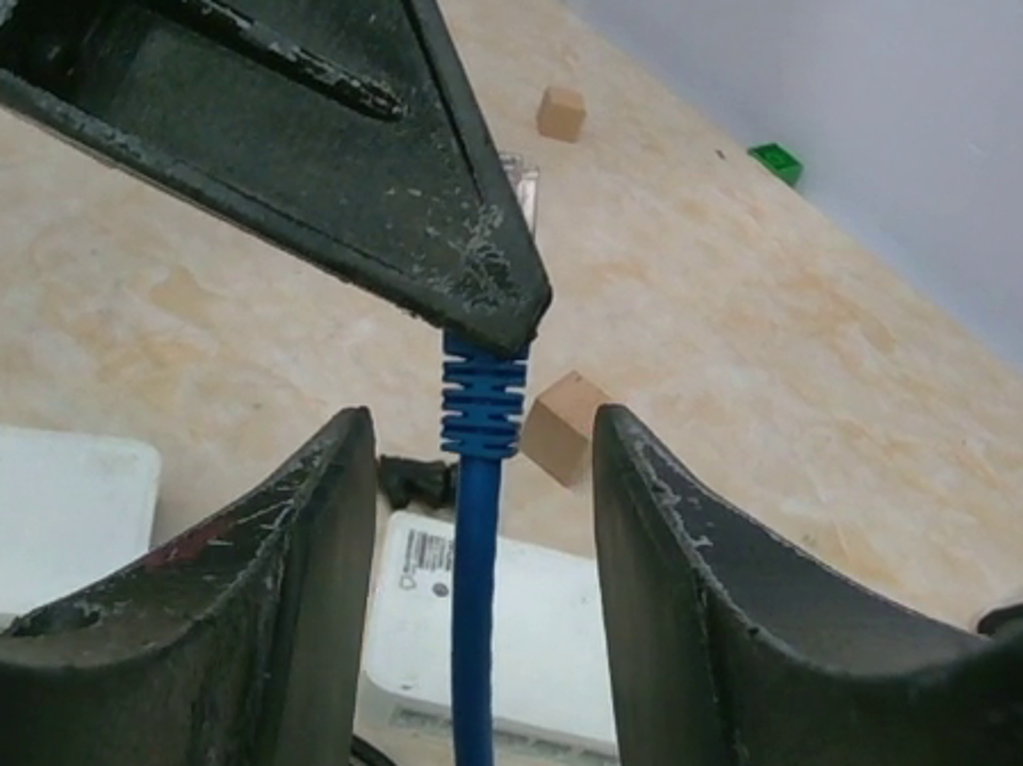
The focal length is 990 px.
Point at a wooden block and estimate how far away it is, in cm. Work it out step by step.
Location: (557, 436)
Edges: (549, 469), (578, 373)
Size in pixels = √((578 − 549)² + (469 − 373)²) = 100 px
True size ≈ 4.2 cm
Distance = focal length × true size ÷ size in pixels = 990 × 4.2 ÷ 100 = 41.6 cm
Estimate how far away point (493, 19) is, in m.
0.783
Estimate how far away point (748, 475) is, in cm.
45.9
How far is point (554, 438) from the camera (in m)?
0.409
